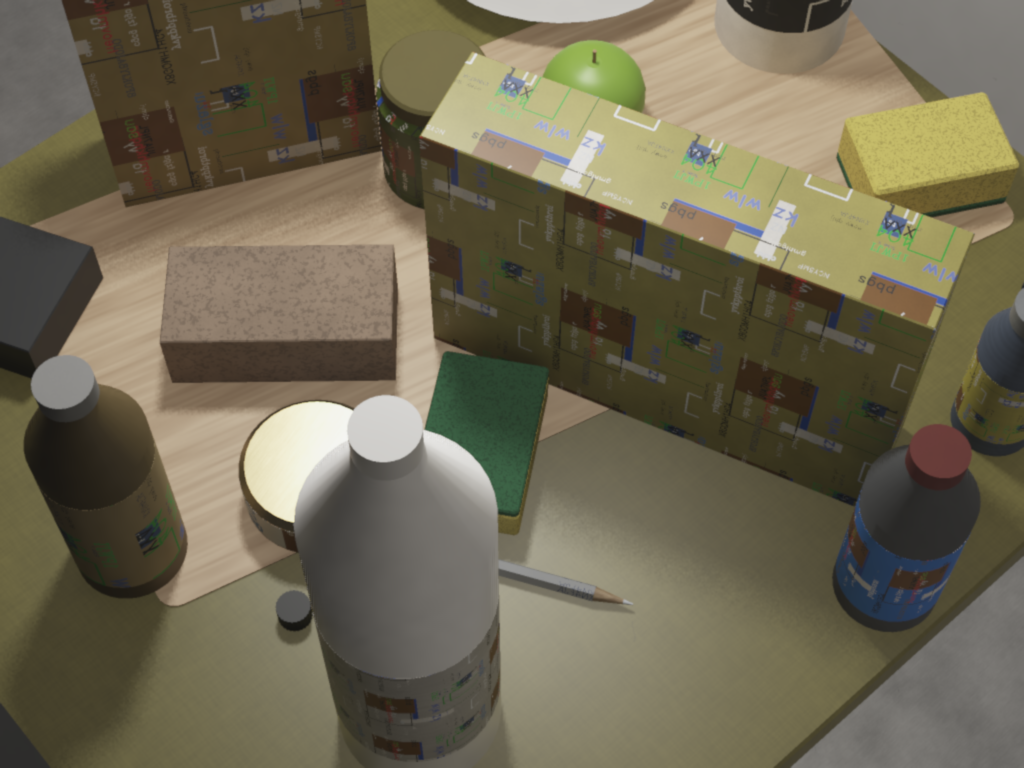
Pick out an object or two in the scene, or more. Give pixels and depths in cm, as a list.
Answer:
- bottle (103, 481): 91.4 cm

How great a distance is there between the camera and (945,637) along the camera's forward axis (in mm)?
1800

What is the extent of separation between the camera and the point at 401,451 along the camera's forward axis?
72.1 centimetres

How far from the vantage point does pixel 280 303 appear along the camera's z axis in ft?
3.506

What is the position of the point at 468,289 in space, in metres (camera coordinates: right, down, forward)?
(-0.025, -0.054, 1.046)

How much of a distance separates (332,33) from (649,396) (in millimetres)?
281

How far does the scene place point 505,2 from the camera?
122.4 cm

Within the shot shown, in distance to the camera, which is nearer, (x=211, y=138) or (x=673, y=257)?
(x=673, y=257)

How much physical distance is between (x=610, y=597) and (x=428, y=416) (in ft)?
0.479

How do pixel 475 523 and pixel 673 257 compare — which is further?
pixel 673 257

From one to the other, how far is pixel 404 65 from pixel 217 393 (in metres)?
0.224

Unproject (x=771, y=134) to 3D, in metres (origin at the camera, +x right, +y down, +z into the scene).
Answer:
(0.168, -0.161, 1.190)

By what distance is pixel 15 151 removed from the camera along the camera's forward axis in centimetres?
210.2

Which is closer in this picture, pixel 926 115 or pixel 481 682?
pixel 481 682

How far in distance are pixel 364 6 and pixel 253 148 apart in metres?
0.132

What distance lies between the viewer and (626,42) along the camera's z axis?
4.033ft

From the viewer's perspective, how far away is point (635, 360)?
1028mm

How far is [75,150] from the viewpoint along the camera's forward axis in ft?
3.890
